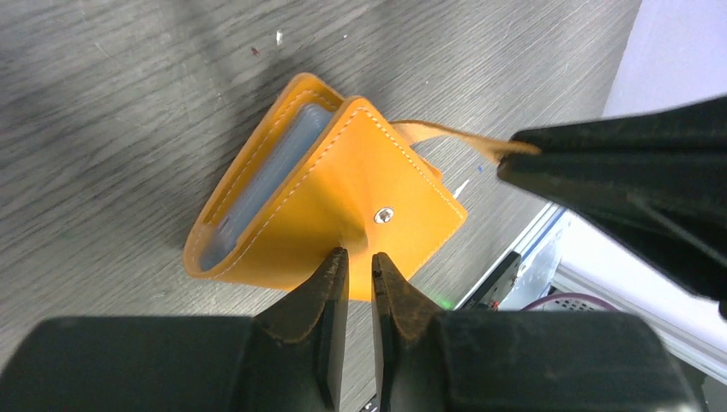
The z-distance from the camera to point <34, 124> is 8.1 cm.
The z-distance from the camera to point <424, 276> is 27.1 cm.
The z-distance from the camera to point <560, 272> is 66.0 cm.
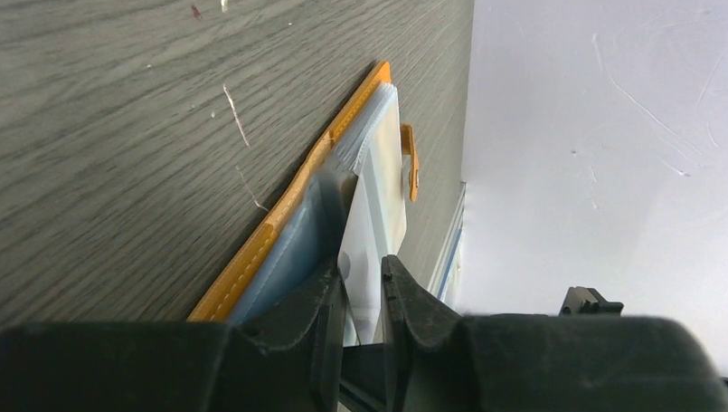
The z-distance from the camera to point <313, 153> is 12.9 cm.
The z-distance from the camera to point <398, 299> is 9.4 cm.
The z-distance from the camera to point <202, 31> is 8.0 cm.
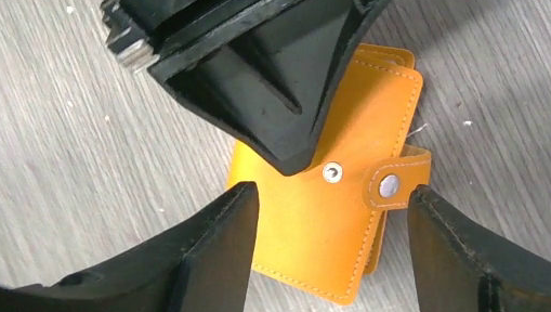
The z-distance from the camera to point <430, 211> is 11.3 cm.
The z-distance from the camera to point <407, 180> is 19.0 cm.
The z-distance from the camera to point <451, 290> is 9.0 cm.
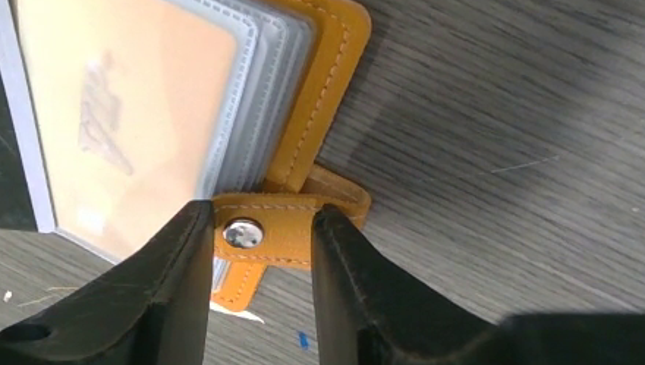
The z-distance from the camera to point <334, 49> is 12.3 cm.
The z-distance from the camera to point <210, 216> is 13.6 cm.
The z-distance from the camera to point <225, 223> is 15.0 cm.
